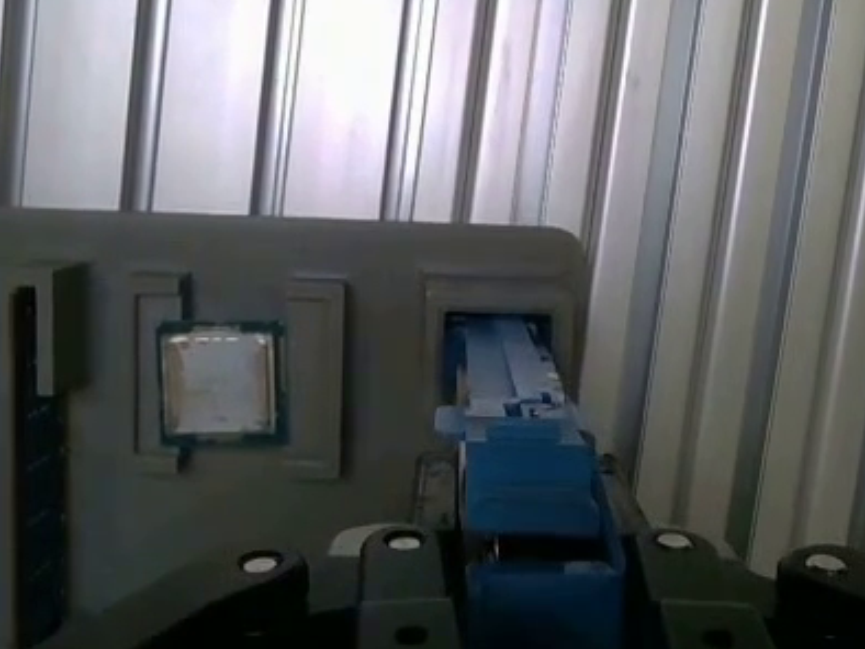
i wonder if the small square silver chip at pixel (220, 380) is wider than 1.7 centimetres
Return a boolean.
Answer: true
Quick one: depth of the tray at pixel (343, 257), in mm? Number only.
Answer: 256
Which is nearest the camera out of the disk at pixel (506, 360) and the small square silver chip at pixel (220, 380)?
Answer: disk
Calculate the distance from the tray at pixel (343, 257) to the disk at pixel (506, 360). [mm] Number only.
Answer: 77
